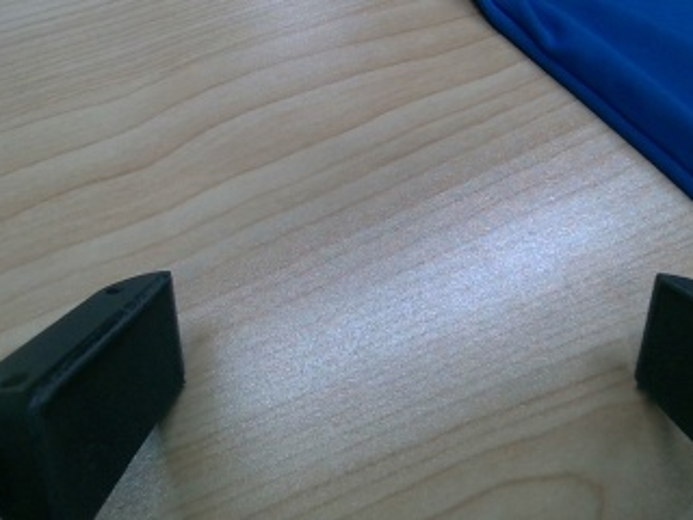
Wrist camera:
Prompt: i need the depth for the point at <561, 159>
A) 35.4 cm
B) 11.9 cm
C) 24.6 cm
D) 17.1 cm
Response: B)

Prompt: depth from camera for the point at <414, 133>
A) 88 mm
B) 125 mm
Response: B)

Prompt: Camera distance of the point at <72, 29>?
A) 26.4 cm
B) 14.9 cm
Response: B)

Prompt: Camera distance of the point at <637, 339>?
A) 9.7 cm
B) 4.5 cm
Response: A)

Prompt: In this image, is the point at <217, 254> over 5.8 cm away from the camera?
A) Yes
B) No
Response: A)

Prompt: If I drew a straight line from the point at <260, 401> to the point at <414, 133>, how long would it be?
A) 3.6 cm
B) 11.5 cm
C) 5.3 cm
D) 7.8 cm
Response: D)

